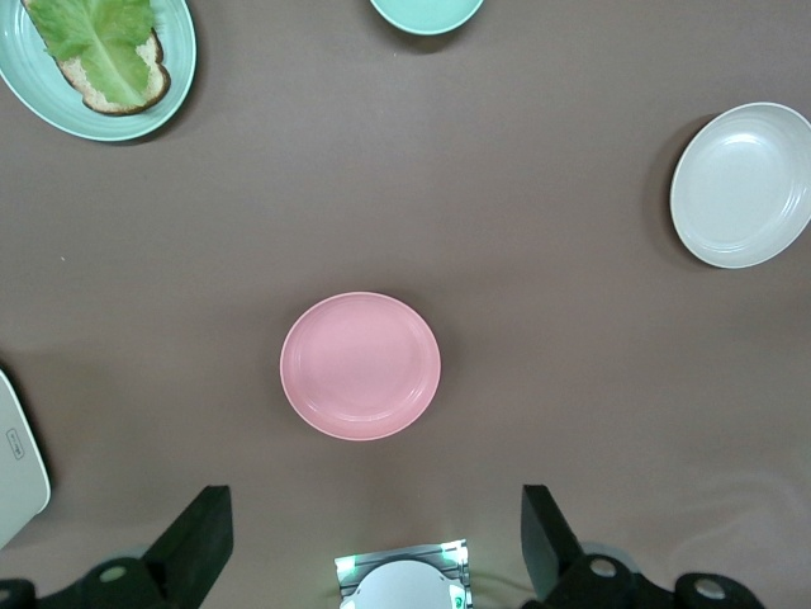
Input: Report the point-to-point distance between the blue plate at (32, 75) and the pink plate at (359, 367). Report lengths in inches. Leave out the unit.
Output: 18.4
Input: Compared to 20 inches, is the pink plate at (359, 367) wider? True or false?
Output: false
